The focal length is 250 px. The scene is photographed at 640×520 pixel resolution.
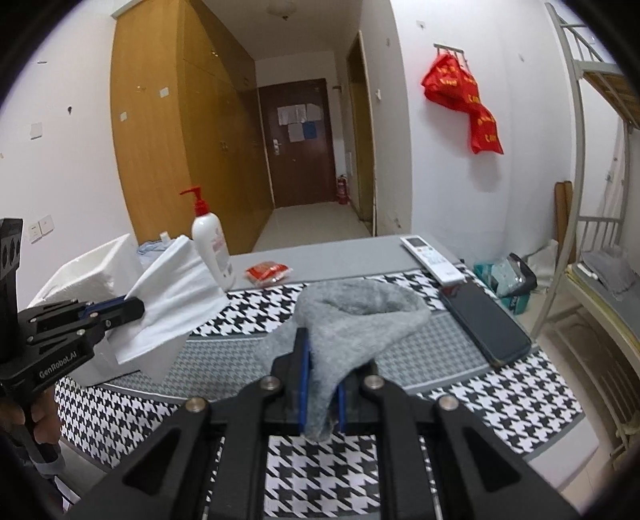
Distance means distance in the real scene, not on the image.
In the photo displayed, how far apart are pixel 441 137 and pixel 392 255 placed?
1047 mm

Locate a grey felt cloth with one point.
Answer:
(360,316)

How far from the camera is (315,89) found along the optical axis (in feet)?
9.711

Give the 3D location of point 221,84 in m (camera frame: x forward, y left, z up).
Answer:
(1.600, 0.895, 1.700)

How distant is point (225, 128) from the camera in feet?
5.917

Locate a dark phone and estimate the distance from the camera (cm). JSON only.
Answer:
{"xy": [484, 324], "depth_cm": 27.1}

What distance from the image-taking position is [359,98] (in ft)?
7.140

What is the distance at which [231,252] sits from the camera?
1911mm

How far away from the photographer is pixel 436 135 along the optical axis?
3.515ft

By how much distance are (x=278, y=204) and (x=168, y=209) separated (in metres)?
2.636

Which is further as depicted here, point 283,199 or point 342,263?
point 283,199

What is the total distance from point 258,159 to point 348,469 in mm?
3468

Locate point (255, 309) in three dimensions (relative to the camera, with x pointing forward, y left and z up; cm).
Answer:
(38.5, 10.6, -6.0)

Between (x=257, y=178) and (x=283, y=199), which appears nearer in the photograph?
(x=257, y=178)

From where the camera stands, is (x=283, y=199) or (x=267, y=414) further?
(x=283, y=199)

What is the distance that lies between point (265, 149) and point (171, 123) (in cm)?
256.2

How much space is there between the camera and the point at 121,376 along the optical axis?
25.7 cm

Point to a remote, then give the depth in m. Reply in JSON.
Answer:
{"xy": [432, 258], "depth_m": 0.427}

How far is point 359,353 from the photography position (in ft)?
0.285

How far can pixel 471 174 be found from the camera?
46.00 inches
